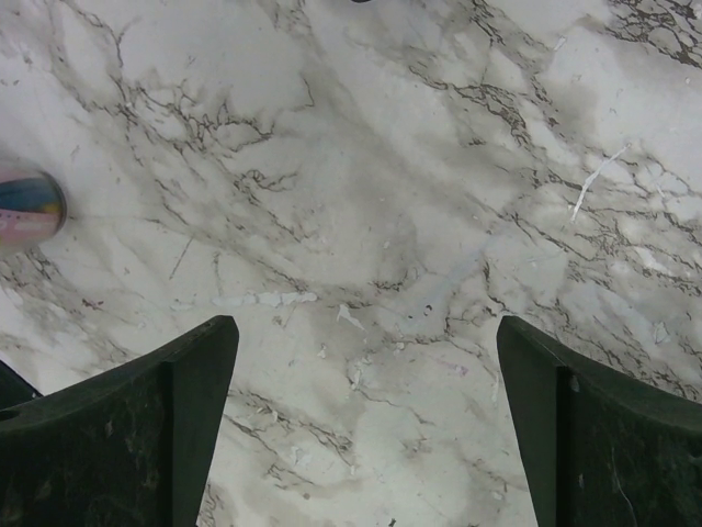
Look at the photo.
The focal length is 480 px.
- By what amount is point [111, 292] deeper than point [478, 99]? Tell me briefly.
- Relative to point [478, 99], point [111, 292] is further back by 6.5 centimetres.
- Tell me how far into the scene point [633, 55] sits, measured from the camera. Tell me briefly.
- Seen from the camera, point [633, 55] lies at a depth of 20.5 centimetres.
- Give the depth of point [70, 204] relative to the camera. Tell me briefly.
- Along the camera's viewing axis, point [70, 204] is 28.4 centimetres out.
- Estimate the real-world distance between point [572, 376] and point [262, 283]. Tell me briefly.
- Taking depth into account, point [572, 376] and point [262, 283] are 19.8 centimetres apart.
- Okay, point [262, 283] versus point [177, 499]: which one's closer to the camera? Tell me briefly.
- Looking at point [262, 283] and point [177, 499], the camera sits closer to point [177, 499].
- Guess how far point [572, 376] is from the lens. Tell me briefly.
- Along the camera's viewing axis, point [572, 376] is 9.1 centimetres out.
